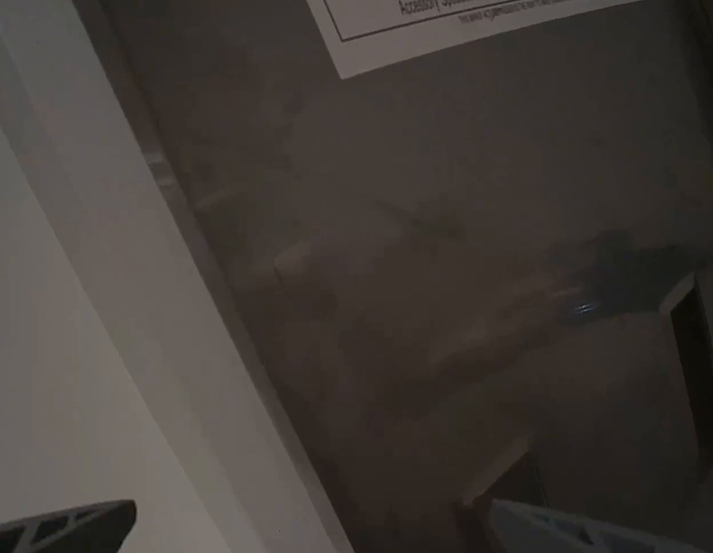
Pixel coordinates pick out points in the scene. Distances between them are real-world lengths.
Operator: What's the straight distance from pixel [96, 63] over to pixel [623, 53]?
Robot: about 195 mm
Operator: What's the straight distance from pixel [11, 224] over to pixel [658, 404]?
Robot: about 433 mm
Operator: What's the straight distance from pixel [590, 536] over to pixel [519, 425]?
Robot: about 80 mm
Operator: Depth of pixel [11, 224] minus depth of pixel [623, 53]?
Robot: about 179 mm
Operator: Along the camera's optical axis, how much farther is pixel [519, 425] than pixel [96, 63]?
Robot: about 58 mm
